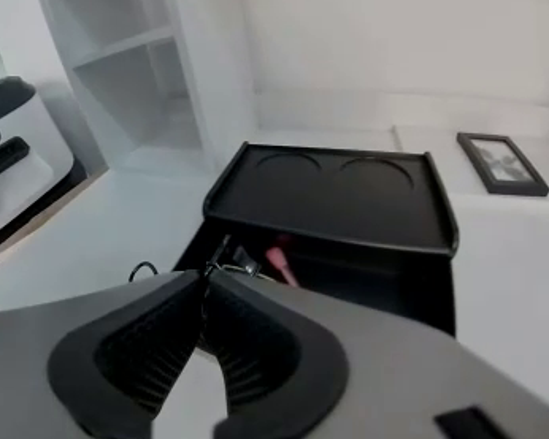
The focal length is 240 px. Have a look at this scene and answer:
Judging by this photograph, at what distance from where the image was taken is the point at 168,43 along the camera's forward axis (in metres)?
0.416

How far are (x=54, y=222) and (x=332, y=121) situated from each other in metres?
0.594

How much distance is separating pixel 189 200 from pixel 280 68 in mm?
323

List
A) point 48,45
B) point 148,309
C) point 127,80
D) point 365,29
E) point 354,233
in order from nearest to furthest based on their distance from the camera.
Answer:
point 148,309
point 354,233
point 365,29
point 127,80
point 48,45

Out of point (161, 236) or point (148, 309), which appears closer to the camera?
point (148, 309)

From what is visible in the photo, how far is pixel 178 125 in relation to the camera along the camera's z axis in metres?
0.547

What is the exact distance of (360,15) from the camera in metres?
0.331

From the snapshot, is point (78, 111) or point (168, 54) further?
point (78, 111)

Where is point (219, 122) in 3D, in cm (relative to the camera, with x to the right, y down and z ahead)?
(-7.9, -14.5, 33.7)

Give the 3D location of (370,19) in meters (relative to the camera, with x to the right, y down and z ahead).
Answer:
(0.192, -0.328, 0.333)

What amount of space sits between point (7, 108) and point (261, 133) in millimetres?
756

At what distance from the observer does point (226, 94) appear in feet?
1.121

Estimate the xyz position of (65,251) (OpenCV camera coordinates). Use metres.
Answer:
(-0.314, 0.069, 0.292)

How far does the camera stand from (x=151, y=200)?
0.372m

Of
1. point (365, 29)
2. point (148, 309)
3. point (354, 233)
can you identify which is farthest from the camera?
point (365, 29)

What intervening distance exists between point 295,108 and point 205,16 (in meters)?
0.280

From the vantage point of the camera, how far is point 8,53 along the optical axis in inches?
20.39

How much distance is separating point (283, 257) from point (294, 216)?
0.050 metres

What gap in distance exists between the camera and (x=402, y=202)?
245 mm

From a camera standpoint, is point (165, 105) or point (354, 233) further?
point (165, 105)

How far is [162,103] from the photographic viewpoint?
53.0 cm

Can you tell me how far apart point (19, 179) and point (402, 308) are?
0.918 metres

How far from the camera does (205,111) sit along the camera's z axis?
29.3 cm
